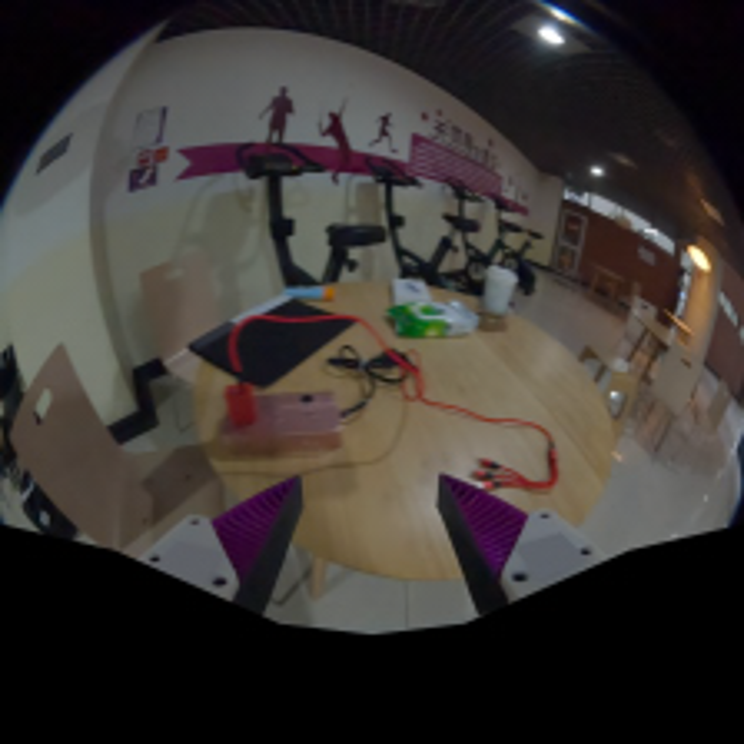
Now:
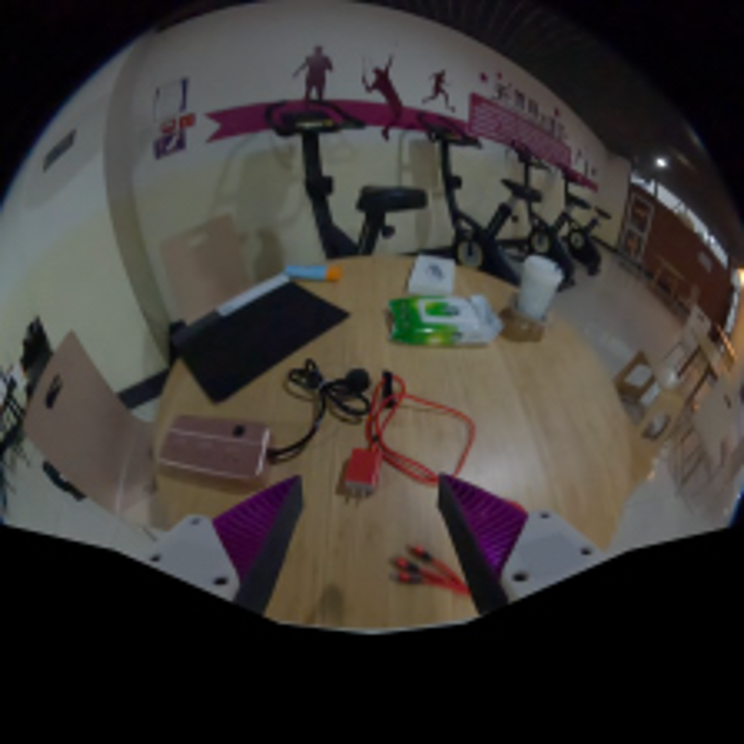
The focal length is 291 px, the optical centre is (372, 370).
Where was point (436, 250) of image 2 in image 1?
hidden
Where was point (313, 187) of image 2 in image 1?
[276, 228]
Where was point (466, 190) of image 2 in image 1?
[408, 229]
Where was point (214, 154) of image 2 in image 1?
[182, 193]
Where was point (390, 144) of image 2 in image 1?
[338, 188]
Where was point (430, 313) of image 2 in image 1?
[423, 313]
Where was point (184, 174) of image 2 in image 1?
[153, 210]
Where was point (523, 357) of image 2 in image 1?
[498, 341]
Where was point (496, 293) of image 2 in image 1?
[462, 303]
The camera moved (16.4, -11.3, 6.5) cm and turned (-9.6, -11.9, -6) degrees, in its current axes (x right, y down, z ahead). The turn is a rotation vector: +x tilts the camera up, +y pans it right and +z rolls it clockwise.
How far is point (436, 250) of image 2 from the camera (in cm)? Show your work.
Same point in image 1: hidden, so can't triangulate
Depth by eye ≈ 268.7 cm
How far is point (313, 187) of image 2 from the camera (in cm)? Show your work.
Same point in image 1: (276, 228)
Lens distortion: too large to triangulate
Depth by eye ≈ 127.1 cm
